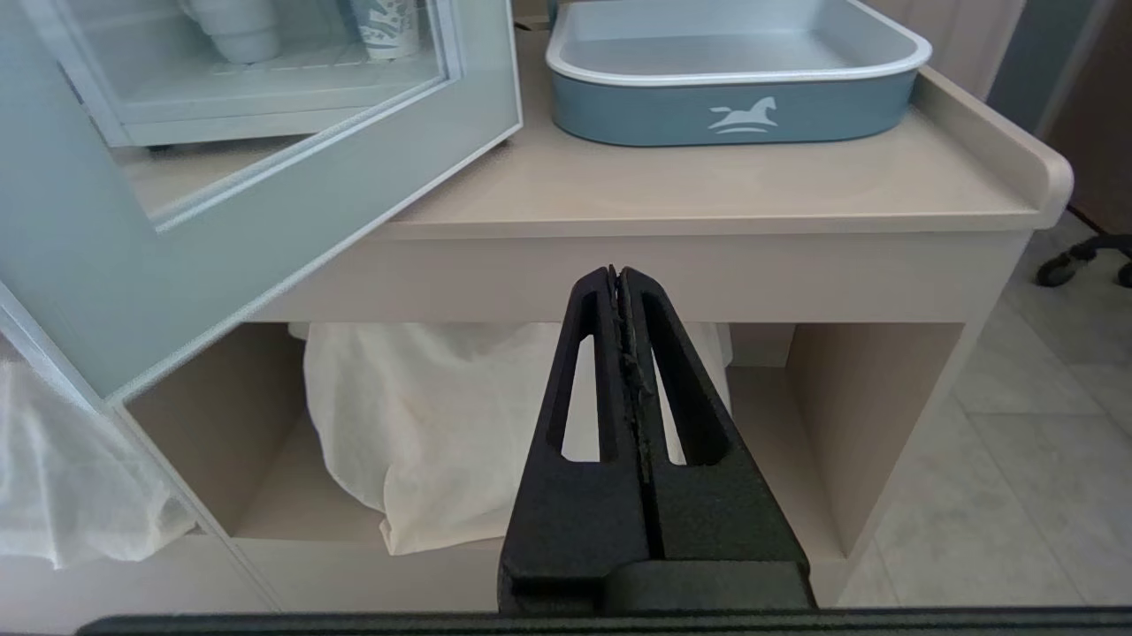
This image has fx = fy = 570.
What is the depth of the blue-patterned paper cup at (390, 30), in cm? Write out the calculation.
Real size ≈ 5.7 cm
Edges: (359, 30), (419, 30)
Apparent size = 419 - 359 = 60 px
Distance from the camera = focal length × real size / apparent size = 570 × 5.7 / 60 = 54.1 cm
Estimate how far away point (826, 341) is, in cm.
77.4
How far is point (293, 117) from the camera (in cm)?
52.4
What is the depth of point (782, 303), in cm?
45.7
